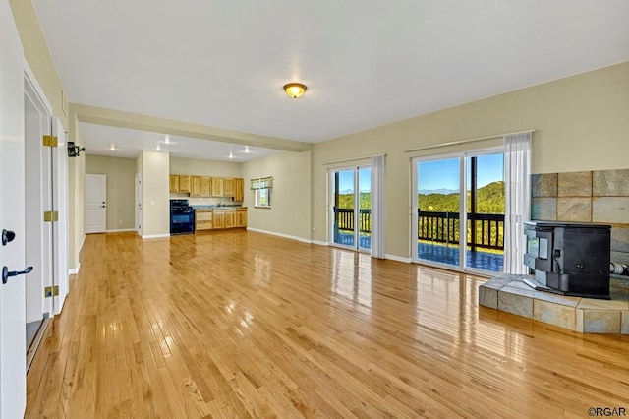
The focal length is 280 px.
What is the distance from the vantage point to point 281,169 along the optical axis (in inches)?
356

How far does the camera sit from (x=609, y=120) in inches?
130

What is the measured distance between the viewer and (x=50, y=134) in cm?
291

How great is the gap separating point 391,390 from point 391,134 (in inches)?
192

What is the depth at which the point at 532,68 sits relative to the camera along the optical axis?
3.35 m

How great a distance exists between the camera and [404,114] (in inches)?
203

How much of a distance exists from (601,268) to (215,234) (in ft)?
30.0

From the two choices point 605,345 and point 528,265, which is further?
point 528,265

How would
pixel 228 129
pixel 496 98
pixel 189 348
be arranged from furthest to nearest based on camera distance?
pixel 228 129, pixel 496 98, pixel 189 348

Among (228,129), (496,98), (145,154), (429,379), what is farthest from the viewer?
(145,154)

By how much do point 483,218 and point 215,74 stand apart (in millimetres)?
4650

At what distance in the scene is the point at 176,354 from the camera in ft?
7.22

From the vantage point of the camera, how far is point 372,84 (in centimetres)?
378

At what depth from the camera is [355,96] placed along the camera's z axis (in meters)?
4.25

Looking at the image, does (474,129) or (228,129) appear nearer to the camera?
(474,129)

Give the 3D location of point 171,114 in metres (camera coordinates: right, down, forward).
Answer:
(-2.58, -1.71, 5.06)

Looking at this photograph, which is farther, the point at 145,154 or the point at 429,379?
the point at 145,154

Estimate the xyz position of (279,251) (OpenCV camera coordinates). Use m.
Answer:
(-0.82, 0.98, 6.59)

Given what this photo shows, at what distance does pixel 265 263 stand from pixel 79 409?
3.76 meters

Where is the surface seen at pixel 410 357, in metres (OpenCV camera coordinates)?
(0.74, 1.15, 2.18)

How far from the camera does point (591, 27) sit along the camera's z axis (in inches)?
101

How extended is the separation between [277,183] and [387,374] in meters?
7.73

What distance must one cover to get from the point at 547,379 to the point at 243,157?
9.67 metres
